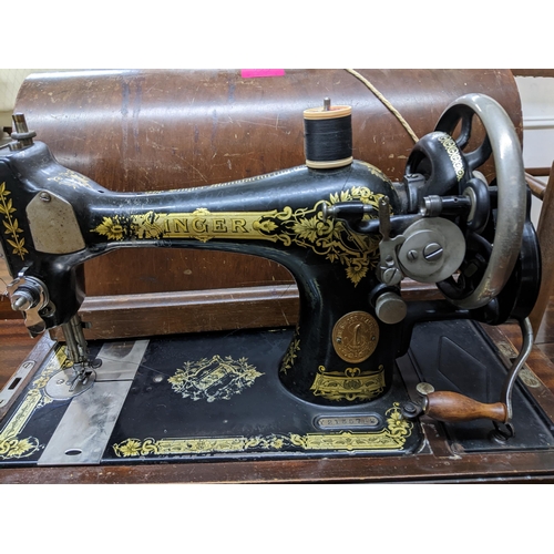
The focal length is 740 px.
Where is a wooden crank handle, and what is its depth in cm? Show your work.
Position in the image: (461, 408)
Edges: (423, 403), (506, 413)
Size in pixels = √((506 - 423)² + (413 - 403)²) = 84 px
Physical size ≈ 5.8 cm
Depth = focal length · physical size / size in pixels = 740 · 5.8 / 84 = 51.1 cm
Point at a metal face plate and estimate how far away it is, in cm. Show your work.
Position in the image: (53, 225)
Edges: (37, 194), (71, 252)
Size in pixels = √((71 - 37)² + (252 - 194)²) = 67 px
Physical size ≈ 4.6 cm
Depth = focal length · physical size / size in pixels = 740 · 4.6 / 67 = 50.8 cm
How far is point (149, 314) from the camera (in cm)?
64.3
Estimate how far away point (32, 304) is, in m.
0.51
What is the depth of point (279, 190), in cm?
50.5
